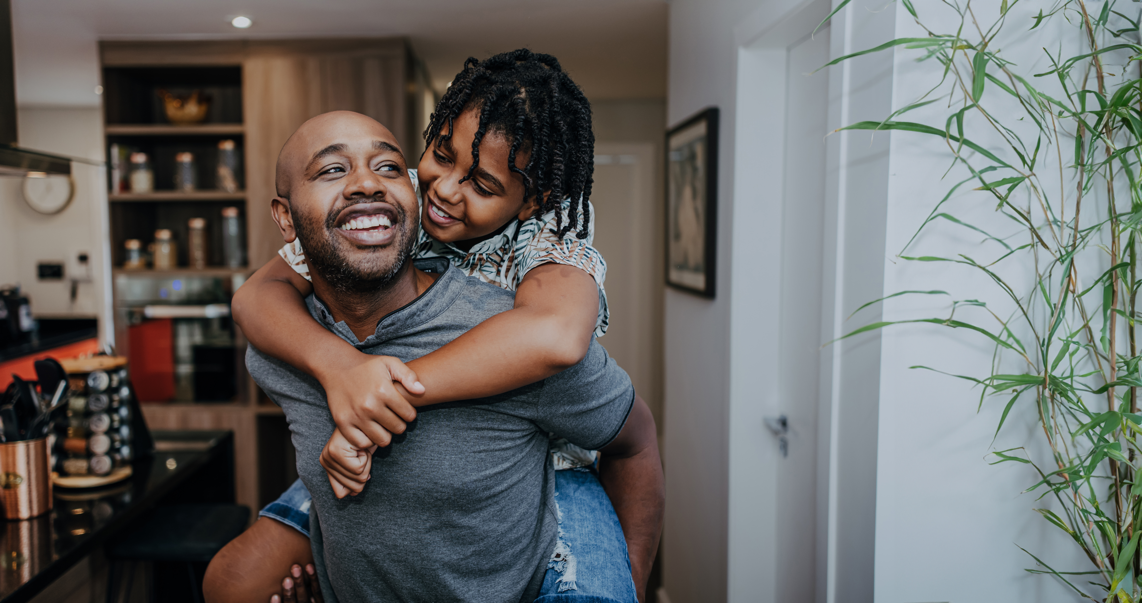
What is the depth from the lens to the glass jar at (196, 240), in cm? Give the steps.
Opposite edges: (197, 217), (198, 268)
True size across the view: about 26.1 cm
Apparent size = sqrt((198 - 197)^2 + (268 - 217)^2) = 51 px
Focal length: about 640 px
Distance = focal length * true size / apparent size = 640 * 26.1 / 51 = 327.5 cm
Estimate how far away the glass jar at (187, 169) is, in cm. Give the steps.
Opposite edges: (186, 151), (186, 192)
True size across the view: about 20.3 cm
Apparent size = 192 - 151 = 41 px
Distance = focal length * true size / apparent size = 640 * 20.3 / 41 = 316.9 cm
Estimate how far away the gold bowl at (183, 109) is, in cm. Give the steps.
Opposite edges: (158, 95), (209, 97)
True size across the view: about 25.5 cm
Apparent size = sqrt((209 - 158)^2 + (97 - 95)^2) = 51 px
Distance = focal length * true size / apparent size = 640 * 25.5 / 51 = 320.0 cm
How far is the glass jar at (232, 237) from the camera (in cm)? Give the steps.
Opposite edges: (230, 206), (234, 267)
True size across the view: about 31.2 cm
Apparent size = sqrt((234 - 230)^2 + (267 - 206)^2) = 61 px
Distance = focal length * true size / apparent size = 640 * 31.2 / 61 = 327.3 cm
